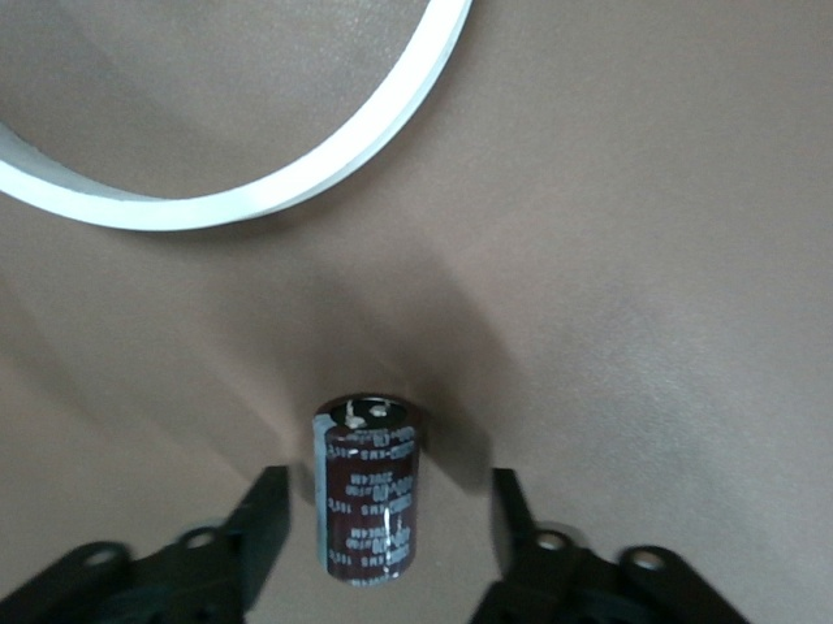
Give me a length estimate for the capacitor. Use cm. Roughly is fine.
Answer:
5 centimeters
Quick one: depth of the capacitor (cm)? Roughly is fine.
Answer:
13 centimeters
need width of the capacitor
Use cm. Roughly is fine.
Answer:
3 centimeters
